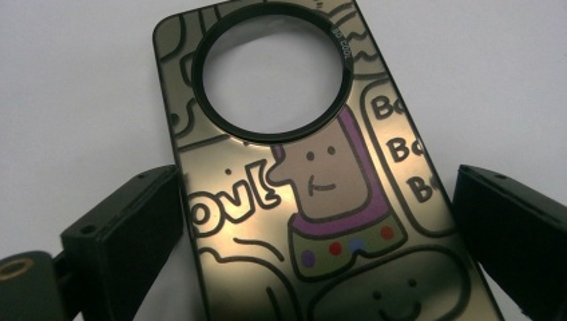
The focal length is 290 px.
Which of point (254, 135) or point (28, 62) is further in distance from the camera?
point (28, 62)

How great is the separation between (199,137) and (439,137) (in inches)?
3.24

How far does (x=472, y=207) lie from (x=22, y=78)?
163 mm

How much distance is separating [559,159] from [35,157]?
0.605ft

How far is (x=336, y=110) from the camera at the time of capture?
3.77 inches

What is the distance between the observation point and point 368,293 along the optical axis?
7.4cm

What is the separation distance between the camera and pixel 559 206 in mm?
61

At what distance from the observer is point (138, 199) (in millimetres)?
67

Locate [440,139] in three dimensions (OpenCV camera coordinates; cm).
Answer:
(5.6, -0.7, 10.2)

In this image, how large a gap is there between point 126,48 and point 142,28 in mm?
11

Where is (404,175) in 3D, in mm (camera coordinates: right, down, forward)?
(35, 5, 82)

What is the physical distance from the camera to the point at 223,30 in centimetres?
10.3

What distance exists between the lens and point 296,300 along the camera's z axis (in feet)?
0.264

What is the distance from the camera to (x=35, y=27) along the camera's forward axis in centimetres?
12.0

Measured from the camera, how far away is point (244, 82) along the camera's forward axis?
0.111m

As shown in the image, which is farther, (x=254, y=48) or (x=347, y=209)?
(x=254, y=48)

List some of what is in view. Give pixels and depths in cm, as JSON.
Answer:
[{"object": "case", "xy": [301, 181], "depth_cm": 9.0}]
